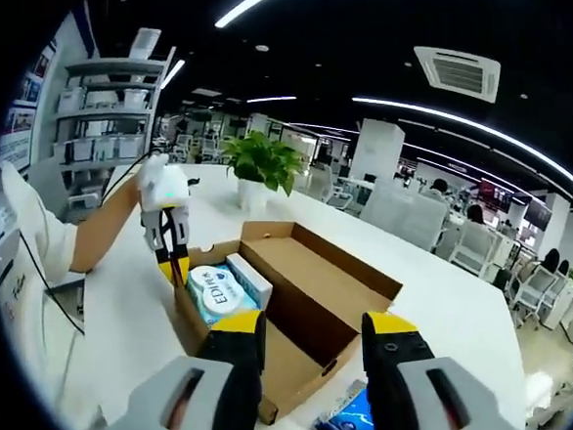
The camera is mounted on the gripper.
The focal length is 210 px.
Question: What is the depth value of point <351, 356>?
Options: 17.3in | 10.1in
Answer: 10.1in

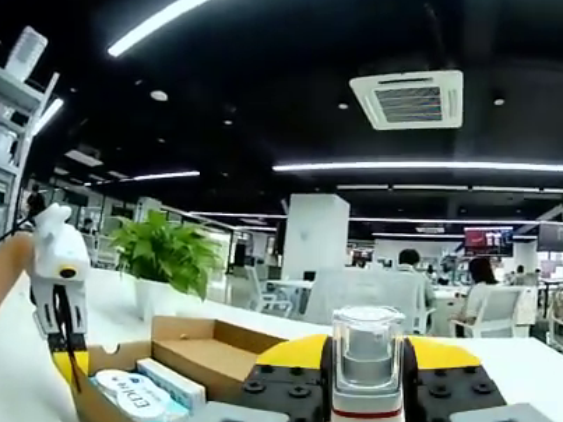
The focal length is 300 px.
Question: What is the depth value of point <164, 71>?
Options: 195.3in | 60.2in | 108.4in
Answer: 108.4in

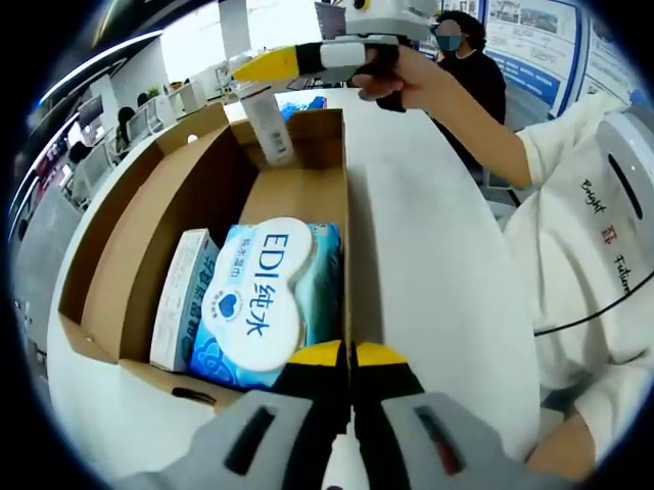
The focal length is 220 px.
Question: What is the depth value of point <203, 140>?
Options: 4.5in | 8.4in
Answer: 8.4in

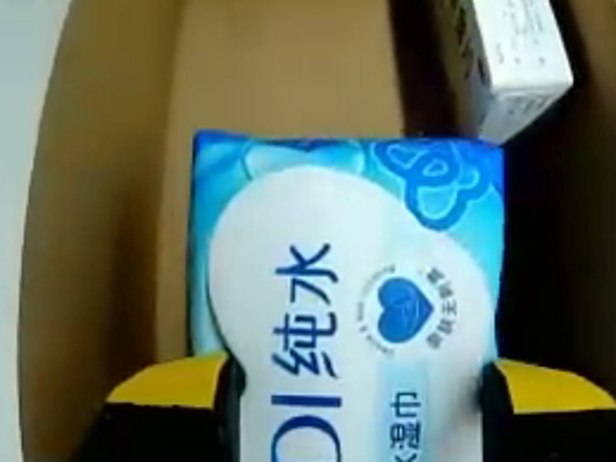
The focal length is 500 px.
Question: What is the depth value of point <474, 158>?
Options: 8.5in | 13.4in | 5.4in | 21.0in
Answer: 5.4in

